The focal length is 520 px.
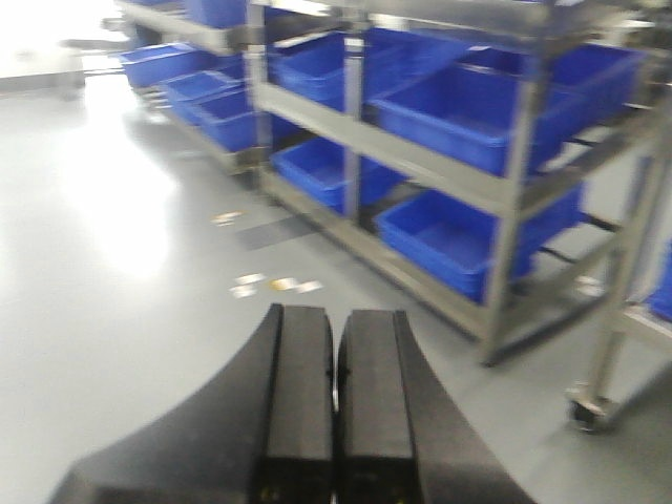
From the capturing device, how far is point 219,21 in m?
2.062

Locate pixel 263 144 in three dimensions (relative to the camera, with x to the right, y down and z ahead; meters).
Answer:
(-0.262, -0.365, 2.204)

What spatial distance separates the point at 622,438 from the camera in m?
1.310

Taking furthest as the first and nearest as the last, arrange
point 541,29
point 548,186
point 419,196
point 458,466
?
point 419,196, point 548,186, point 541,29, point 458,466

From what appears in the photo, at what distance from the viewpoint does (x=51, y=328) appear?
158.6cm

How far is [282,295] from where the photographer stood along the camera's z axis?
1770 mm

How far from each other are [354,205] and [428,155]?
0.433 meters

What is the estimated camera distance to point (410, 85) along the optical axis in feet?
5.096

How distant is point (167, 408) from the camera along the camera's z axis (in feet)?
4.356

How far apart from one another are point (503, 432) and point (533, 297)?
45.4cm

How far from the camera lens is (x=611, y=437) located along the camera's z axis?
1.313m

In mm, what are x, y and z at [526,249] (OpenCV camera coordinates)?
(603, 55, 1586)

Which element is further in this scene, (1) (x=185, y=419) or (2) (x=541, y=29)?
(2) (x=541, y=29)

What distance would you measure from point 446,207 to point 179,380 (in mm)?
1034

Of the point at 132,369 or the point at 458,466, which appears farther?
the point at 132,369

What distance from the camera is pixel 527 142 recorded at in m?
1.183

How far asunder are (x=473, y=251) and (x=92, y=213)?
156.1 cm

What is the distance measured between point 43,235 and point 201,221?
0.595 m

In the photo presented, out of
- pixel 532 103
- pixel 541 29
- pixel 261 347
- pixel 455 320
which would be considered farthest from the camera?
pixel 455 320

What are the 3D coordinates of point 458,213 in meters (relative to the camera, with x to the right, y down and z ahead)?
(0.459, -0.060, 1.817)

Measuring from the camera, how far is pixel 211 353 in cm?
151.2

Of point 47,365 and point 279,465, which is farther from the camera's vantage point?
point 47,365

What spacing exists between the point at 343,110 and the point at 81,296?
41.88 inches
